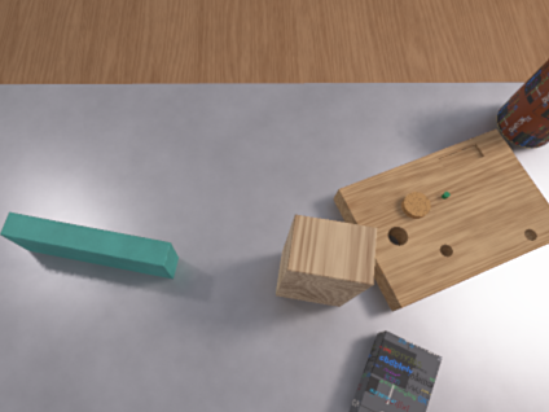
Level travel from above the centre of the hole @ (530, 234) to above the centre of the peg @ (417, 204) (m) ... 0.116
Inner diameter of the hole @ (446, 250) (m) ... 0.013
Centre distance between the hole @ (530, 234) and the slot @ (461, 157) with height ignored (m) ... 0.103
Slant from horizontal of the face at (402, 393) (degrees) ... 0
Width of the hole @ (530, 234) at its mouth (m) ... 0.013
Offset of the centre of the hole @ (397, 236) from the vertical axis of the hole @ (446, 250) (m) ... 0.048
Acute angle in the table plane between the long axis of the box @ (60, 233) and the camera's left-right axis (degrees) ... 9
